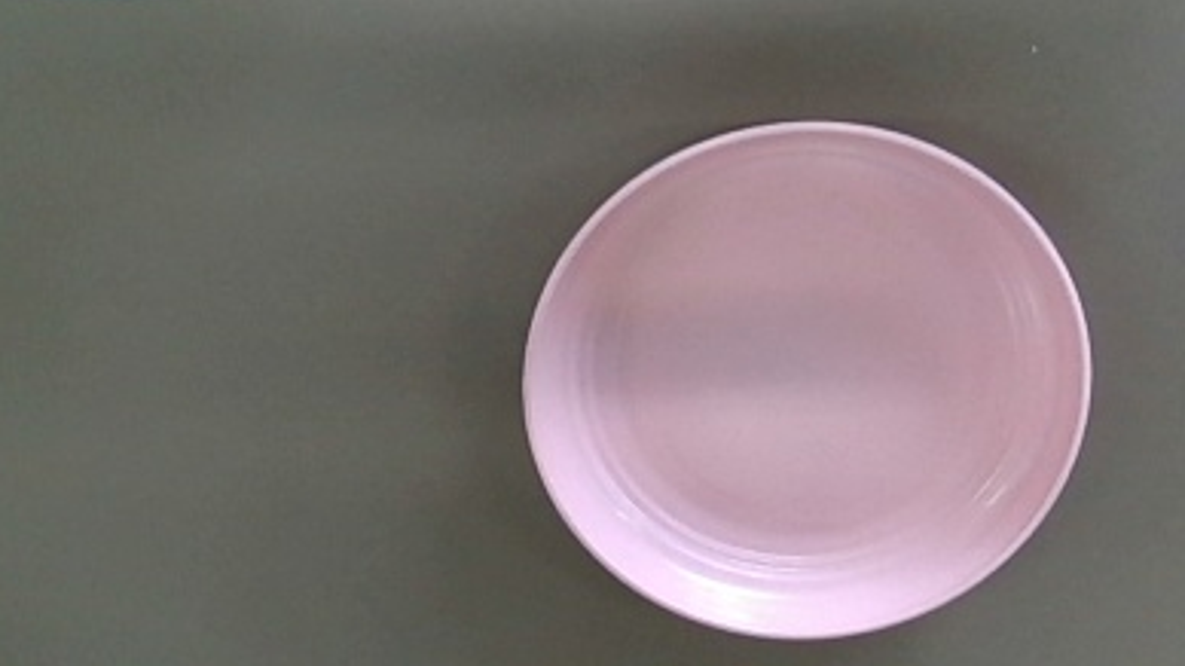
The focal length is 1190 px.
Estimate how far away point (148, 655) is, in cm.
47.9
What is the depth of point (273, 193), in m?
0.41
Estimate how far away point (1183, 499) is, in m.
0.45
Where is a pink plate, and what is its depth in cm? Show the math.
Position in the image: (807, 346)
Endpoints: (526, 380), (1088, 380)
Size in the image = 1088 - 526 = 562 px
True size ≈ 19.7 cm
Depth = focal length × true size / size in the image = 1190 × 19.7 / 562 = 41.7 cm
